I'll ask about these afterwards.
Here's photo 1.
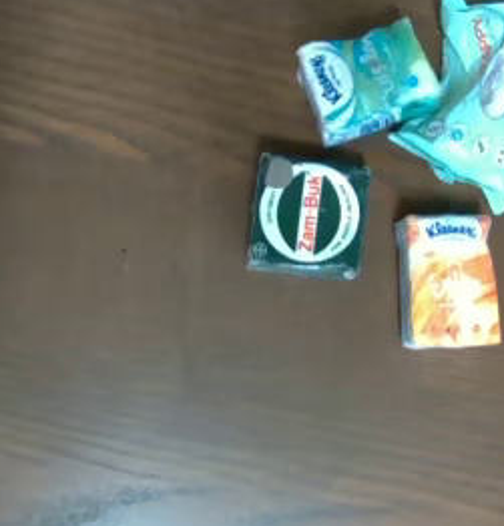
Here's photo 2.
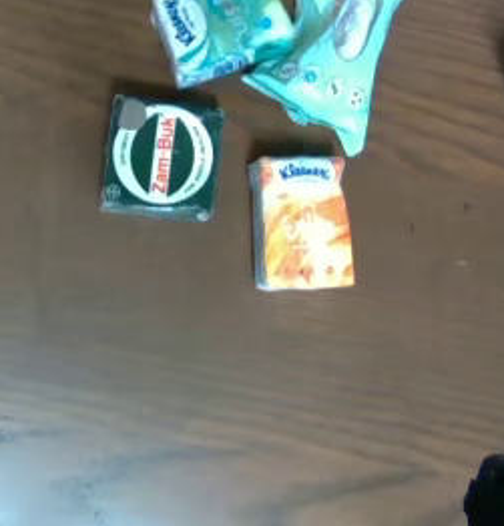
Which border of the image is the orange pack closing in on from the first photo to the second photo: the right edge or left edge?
Left edge
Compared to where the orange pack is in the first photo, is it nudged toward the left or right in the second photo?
Left
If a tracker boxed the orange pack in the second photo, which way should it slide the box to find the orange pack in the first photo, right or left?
Right
